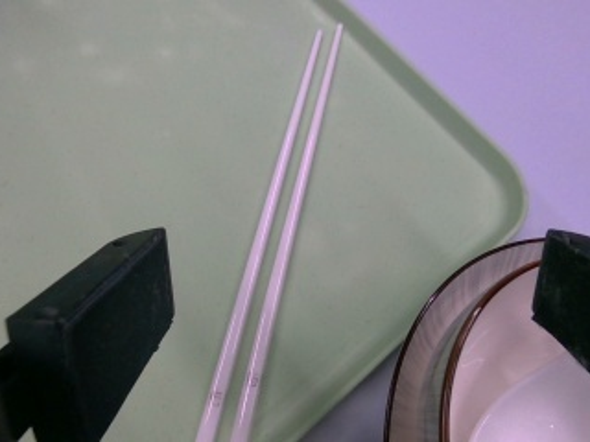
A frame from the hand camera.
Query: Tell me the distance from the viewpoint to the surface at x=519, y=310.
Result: The surface at x=519, y=310 sits about 5.2 in away.
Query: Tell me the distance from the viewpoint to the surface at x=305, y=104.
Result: The surface at x=305, y=104 sits about 9.0 in away.
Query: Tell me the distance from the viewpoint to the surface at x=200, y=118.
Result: The surface at x=200, y=118 sits about 8.6 in away.
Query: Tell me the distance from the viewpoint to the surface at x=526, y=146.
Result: The surface at x=526, y=146 sits about 9.2 in away.
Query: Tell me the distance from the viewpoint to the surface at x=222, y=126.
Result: The surface at x=222, y=126 sits about 8.6 in away.
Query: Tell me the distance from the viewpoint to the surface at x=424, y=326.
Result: The surface at x=424, y=326 sits about 6.1 in away.
